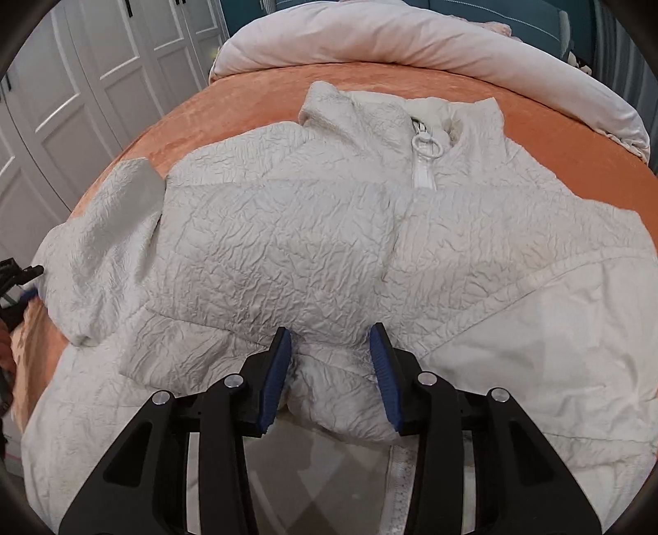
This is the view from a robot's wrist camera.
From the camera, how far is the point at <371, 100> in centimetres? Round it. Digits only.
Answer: 21
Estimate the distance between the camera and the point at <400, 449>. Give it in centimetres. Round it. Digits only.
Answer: 9
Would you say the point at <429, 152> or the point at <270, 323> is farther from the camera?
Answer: point at <429, 152>
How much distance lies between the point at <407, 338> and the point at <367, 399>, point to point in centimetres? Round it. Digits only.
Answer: 3
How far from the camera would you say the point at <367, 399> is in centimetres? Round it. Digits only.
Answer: 10
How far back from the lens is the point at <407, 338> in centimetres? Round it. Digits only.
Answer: 11
